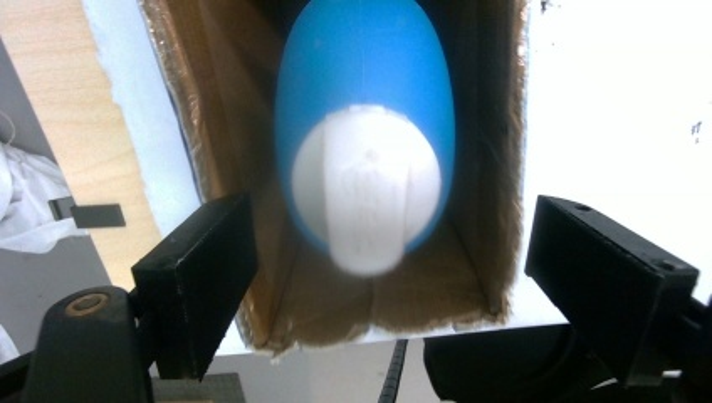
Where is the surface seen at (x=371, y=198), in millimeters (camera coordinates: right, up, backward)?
(4, 0, -79)

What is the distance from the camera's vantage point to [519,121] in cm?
10.2

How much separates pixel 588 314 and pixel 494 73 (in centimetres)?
7.1

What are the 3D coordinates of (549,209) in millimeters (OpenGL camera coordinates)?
(48, -2, -88)

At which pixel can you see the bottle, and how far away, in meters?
(365, 86), 0.087 meters

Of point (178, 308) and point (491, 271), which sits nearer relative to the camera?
point (178, 308)

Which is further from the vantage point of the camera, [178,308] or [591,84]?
[591,84]

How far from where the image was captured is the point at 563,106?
254 mm

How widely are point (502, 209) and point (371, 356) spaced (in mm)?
1132

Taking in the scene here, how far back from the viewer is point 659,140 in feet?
0.858

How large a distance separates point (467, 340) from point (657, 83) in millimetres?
356

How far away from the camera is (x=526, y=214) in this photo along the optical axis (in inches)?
11.18

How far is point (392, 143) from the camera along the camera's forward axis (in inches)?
3.09

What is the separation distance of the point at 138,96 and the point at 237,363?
1115 millimetres

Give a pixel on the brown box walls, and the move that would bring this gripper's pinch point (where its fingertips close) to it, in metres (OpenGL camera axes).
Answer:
(227, 126), offset (-0.055, 0.033, -0.015)

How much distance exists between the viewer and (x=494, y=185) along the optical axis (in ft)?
0.382

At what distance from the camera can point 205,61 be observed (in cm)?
11.7

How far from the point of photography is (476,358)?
482mm
